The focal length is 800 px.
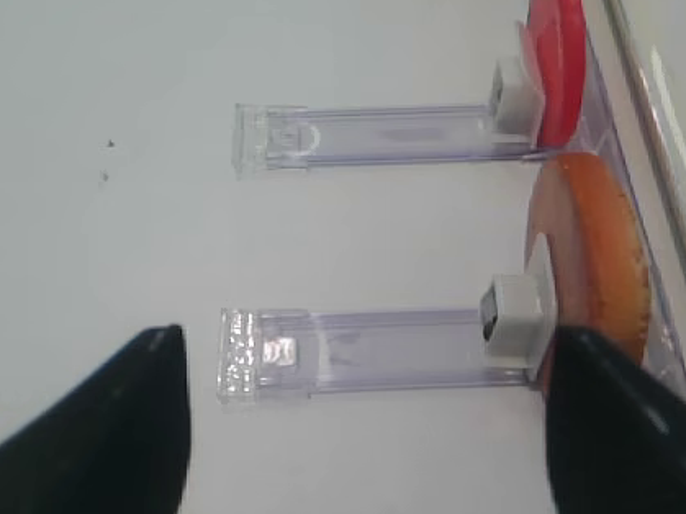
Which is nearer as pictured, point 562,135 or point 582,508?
point 582,508

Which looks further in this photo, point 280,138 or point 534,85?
point 280,138

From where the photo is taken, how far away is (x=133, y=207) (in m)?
0.396

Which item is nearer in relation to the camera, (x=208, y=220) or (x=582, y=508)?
(x=582, y=508)

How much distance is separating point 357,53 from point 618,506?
1.214 ft

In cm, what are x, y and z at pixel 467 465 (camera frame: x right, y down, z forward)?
(4.8, 8.0, 32.0)

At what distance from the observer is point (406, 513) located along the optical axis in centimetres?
31.4

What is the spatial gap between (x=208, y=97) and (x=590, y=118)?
0.199 m

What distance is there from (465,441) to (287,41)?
0.792ft

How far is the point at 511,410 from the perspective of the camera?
1.079ft

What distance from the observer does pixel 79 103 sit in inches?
16.99

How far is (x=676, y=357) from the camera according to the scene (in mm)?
327

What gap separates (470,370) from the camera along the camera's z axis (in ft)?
1.111

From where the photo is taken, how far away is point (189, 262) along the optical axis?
1.241 feet

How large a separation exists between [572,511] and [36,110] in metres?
0.391

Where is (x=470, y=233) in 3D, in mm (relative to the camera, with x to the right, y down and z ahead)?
(60, -11, 374)

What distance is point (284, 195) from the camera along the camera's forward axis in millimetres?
392

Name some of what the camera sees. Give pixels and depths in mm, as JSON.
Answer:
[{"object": "upright bun", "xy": [593, 259], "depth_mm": 253}]
